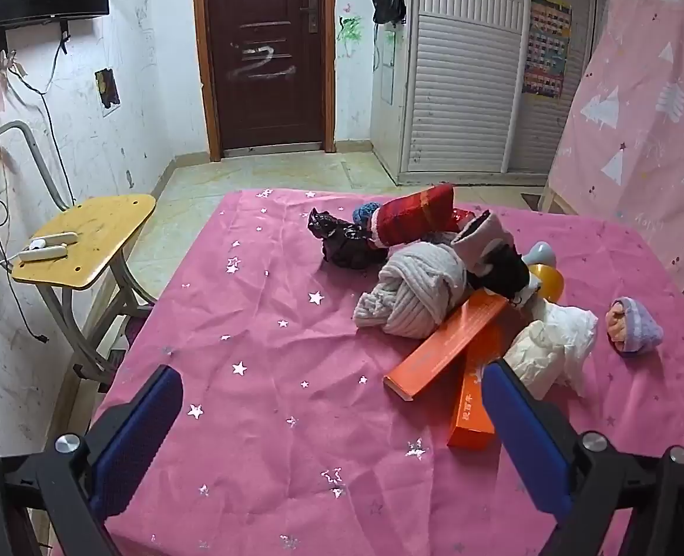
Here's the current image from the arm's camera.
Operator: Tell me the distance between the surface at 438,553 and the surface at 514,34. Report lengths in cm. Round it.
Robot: 234
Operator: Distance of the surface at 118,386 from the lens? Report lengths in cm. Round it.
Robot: 21
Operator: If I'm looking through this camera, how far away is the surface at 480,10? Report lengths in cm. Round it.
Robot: 149
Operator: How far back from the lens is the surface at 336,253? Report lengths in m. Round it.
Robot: 0.31
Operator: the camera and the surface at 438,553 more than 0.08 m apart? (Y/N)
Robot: Y.
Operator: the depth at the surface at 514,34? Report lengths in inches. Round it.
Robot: 62
